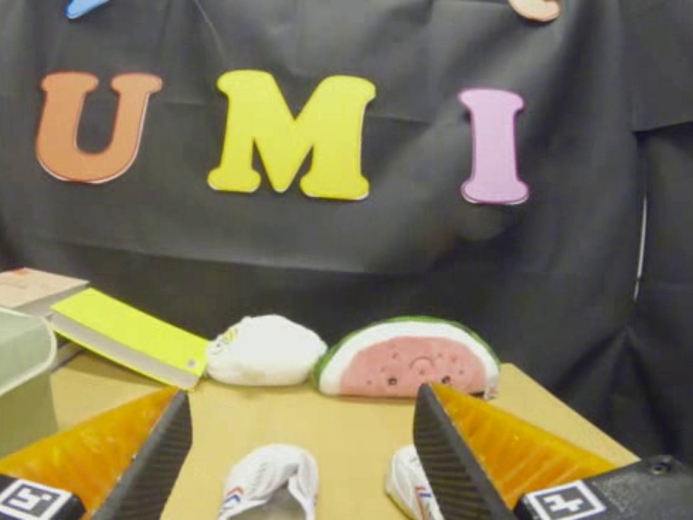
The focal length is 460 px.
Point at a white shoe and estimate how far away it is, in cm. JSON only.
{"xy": [274, 481], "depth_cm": 31.3}
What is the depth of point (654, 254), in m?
0.91
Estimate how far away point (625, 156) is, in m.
0.98
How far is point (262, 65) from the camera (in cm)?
100.8
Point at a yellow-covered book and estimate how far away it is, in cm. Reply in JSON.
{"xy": [98, 322], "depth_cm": 63.9}
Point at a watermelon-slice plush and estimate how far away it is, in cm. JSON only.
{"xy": [406, 353], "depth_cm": 65.1}
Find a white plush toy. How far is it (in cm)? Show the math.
Location: (268, 350)
Opposite edges: (207, 349), (325, 349)
Apparent span = 325 - 207 = 118 px
Real span ≈ 18.8 cm
Distance = focal length × real span / apparent span = 460 × 18.8 / 118 = 73.3 cm
